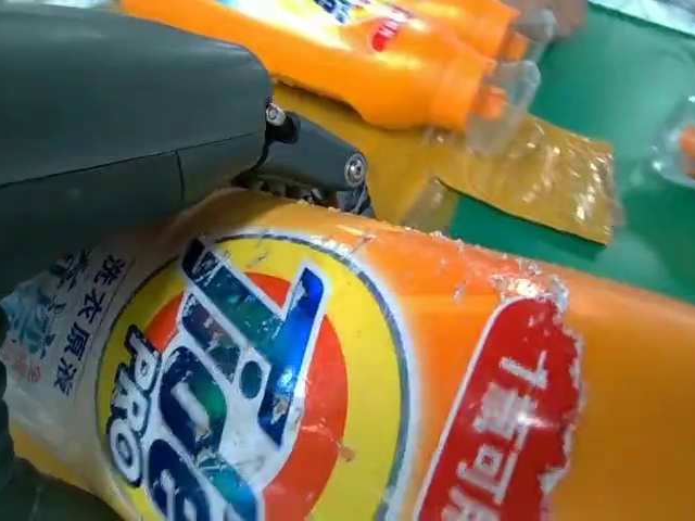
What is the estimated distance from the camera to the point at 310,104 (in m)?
0.335

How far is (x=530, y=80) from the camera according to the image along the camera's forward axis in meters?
0.297

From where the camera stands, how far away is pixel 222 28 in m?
0.313

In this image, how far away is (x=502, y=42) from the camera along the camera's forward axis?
35.2 cm

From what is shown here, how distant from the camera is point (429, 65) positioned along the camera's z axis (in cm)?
28.8

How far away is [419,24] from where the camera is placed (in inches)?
11.41

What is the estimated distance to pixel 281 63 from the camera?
316mm

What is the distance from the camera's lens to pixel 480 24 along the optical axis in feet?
1.149

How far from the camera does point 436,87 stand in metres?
0.292
